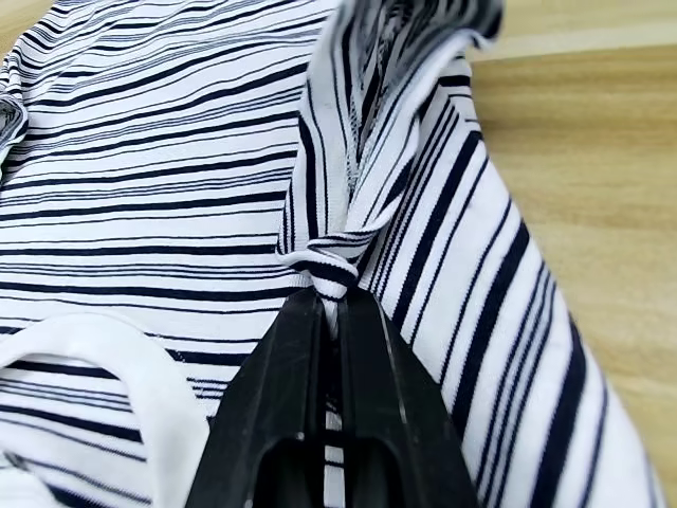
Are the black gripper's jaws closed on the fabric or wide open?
The jaws are closed, pinching the fabric between their tips.
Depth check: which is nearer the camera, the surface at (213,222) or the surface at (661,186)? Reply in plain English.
Looks like the surface at (661,186).
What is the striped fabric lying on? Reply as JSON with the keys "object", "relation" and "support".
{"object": "striped fabric", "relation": "on", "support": "wood-grain surface"}
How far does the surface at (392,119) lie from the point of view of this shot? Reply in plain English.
About 3.8 inches.
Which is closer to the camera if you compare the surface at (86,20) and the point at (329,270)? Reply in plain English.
The point at (329,270).
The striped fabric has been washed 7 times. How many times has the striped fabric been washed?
7 times
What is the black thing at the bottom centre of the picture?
A gripper's two jaws
